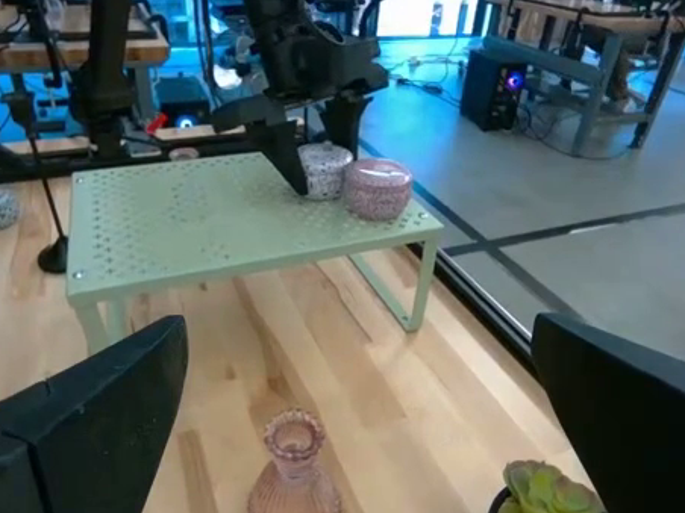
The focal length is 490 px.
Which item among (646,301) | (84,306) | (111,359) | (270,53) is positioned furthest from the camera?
(646,301)

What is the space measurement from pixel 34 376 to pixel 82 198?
174 millimetres

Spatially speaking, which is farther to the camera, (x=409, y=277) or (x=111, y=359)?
(x=409, y=277)

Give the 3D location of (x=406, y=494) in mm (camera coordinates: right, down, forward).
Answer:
(50, 184, 380)

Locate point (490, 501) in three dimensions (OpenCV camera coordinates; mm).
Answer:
(113, 189, 380)

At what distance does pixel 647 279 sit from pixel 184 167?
2180 mm

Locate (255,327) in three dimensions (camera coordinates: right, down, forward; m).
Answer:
(-0.094, 0.076, 0.523)

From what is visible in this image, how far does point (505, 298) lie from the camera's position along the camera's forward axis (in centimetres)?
196.3

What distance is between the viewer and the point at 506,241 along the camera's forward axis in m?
2.323

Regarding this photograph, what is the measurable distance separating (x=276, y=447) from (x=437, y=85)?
4353 mm

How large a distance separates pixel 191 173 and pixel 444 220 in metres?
2.054

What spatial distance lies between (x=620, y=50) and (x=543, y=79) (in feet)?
1.848

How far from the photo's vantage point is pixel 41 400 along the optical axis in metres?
0.066

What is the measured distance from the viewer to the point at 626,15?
2805 mm

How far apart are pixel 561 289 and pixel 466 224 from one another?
580mm

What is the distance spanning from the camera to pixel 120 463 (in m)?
0.076

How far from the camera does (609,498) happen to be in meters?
0.086

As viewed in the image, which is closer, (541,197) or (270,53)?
(270,53)

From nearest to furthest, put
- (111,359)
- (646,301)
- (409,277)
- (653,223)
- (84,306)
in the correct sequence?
(111,359) → (84,306) → (409,277) → (646,301) → (653,223)

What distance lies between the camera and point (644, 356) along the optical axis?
83 mm

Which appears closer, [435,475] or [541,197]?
[435,475]

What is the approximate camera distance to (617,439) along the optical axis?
83 millimetres

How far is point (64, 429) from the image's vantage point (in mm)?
62
